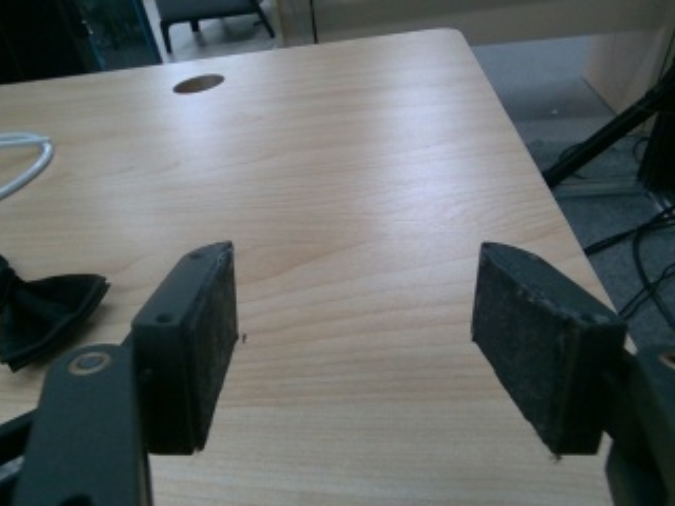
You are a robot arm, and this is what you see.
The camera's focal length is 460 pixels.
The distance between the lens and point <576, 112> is 1.615 meters.
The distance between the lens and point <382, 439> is 0.141 meters.
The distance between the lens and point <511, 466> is 0.131 meters.
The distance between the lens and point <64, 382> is 0.060 meters.
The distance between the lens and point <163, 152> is 0.316 meters.
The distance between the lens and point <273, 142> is 0.307 meters.
